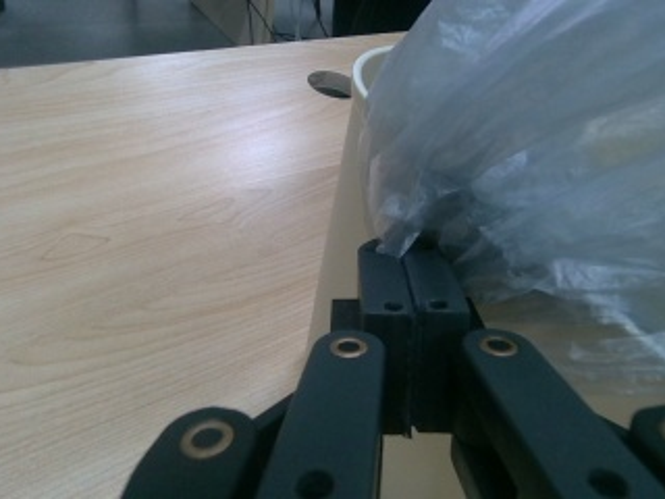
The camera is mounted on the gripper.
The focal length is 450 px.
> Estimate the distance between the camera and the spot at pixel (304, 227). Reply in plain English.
Measured from the camera, the spot at pixel (304, 227) is 10.9 inches away.
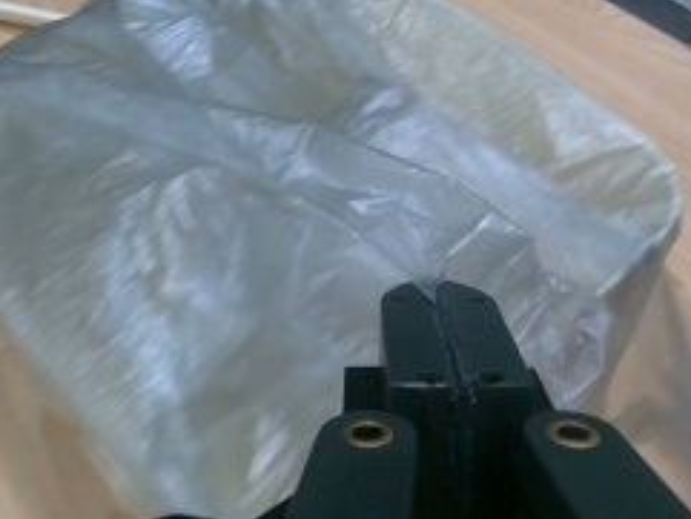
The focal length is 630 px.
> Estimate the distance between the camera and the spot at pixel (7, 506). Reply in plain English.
Measured from the camera, the spot at pixel (7, 506) is 9.8 inches away.
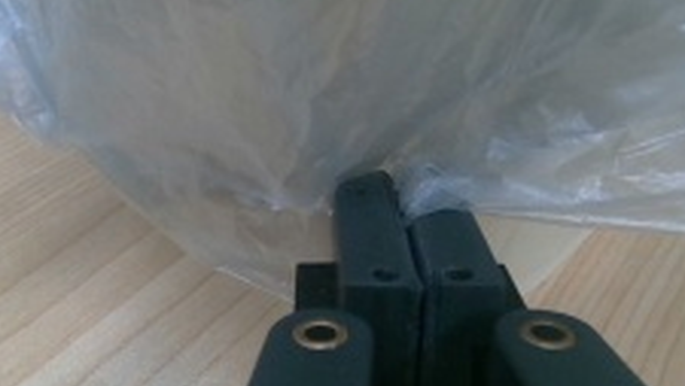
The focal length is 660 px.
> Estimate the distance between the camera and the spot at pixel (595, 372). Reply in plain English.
Measured from the camera, the spot at pixel (595, 372) is 2.6 inches away.
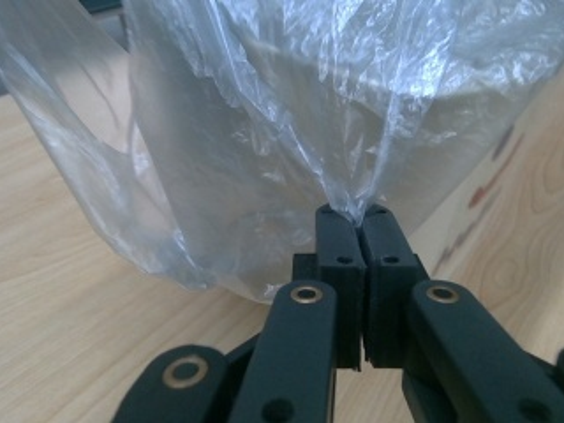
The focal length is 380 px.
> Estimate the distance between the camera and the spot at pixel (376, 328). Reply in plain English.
Measured from the camera, the spot at pixel (376, 328) is 3.2 inches away.
